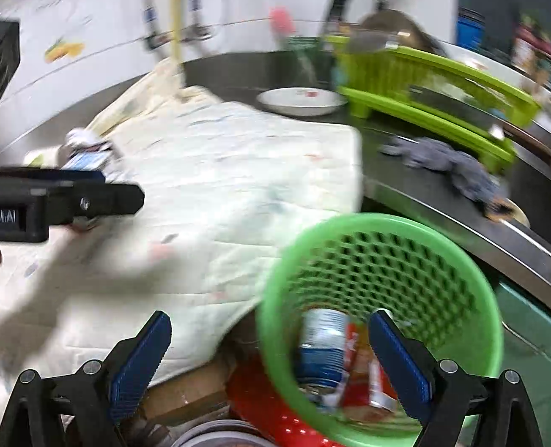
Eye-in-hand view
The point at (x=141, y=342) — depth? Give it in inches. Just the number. 3.1
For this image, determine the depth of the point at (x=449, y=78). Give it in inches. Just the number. 12.9
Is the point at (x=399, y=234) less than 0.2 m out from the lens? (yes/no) No.
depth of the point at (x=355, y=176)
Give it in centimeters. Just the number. 33.1
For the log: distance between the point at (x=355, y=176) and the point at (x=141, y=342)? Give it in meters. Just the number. 0.314
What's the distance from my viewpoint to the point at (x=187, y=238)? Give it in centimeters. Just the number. 24.8
